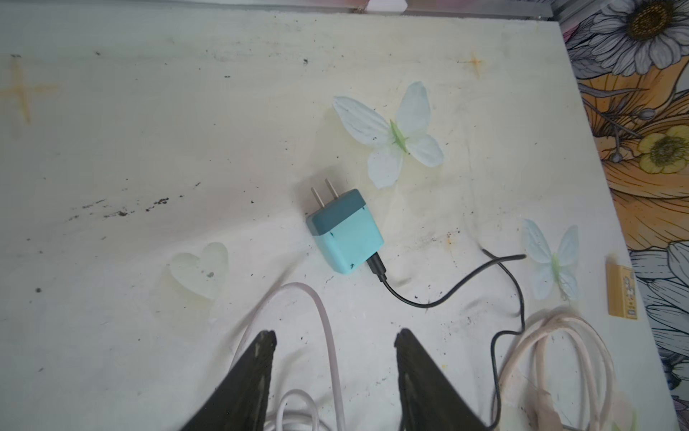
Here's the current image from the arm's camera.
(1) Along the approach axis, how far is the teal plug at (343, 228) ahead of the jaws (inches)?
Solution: 3.2 in
